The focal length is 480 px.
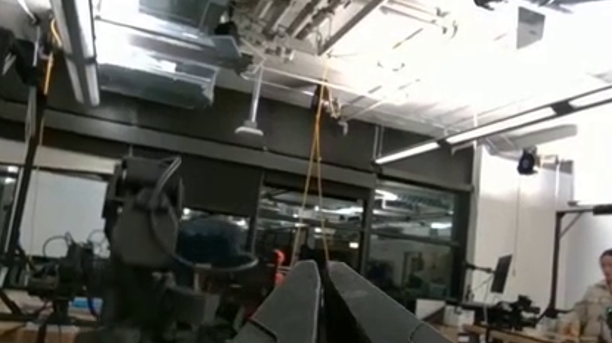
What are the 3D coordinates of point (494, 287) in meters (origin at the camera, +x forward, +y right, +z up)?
(4.538, 1.774, -1.098)

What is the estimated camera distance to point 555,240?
14.924ft

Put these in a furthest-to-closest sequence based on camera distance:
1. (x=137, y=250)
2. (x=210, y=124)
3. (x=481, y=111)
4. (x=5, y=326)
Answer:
(x=210, y=124), (x=481, y=111), (x=5, y=326), (x=137, y=250)

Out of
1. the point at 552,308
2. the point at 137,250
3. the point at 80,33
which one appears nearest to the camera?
the point at 137,250

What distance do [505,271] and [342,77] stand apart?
238.5cm

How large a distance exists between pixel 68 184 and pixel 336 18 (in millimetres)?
3021

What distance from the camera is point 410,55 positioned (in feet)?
13.668

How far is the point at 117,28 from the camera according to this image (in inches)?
146.13

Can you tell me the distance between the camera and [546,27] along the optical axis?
3277mm

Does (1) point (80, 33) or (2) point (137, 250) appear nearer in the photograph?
(2) point (137, 250)

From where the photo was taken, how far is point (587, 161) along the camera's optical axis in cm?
470.9

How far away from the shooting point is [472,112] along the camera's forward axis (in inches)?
189.59

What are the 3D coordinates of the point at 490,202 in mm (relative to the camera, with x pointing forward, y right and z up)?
(5222, 1964, -335)

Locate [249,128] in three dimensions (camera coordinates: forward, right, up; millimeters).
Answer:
(5234, -610, 457)

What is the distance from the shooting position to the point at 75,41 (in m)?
3.121

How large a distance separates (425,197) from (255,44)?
8.814 ft

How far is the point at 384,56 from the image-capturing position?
167.69 inches

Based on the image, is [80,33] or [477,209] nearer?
[80,33]

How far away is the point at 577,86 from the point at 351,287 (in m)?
4.353

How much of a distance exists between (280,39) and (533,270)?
3120mm

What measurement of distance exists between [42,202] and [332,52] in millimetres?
3118

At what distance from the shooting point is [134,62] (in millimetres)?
4228

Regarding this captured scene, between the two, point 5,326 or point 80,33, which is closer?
point 5,326
